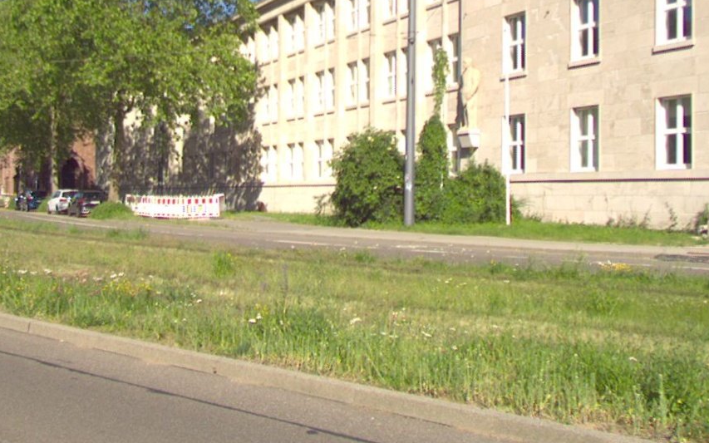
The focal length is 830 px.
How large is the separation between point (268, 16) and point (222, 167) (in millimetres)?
11735

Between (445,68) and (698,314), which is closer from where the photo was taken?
(698,314)

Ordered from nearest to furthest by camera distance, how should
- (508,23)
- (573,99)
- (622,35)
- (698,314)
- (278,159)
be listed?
(698,314)
(622,35)
(573,99)
(508,23)
(278,159)

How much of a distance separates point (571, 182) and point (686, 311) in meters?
19.0

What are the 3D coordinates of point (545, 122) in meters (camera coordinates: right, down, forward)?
(6.28, -3.25, 28.57)

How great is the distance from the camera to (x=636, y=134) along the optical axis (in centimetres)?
2552

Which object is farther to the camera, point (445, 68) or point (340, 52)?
point (340, 52)

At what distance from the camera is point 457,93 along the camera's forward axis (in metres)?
33.1

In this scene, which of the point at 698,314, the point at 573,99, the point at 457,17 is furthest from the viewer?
the point at 457,17

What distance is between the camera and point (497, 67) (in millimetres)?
30584

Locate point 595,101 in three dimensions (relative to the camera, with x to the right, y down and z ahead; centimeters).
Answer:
(739, -366, 2676)

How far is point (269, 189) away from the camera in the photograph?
4729 centimetres

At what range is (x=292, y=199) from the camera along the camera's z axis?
44.7m

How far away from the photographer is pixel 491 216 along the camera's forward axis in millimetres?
27052

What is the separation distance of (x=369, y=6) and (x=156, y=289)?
30418 millimetres

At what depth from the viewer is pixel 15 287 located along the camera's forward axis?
9385mm

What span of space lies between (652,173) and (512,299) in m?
16.6

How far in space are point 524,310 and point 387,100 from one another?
1114 inches

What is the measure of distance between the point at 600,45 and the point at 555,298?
1825 cm

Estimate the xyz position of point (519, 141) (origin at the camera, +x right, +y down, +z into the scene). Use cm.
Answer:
(567, -274, 2989)

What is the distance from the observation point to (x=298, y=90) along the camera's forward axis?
4497 centimetres

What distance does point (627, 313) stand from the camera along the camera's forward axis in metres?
9.20

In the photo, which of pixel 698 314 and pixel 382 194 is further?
pixel 382 194
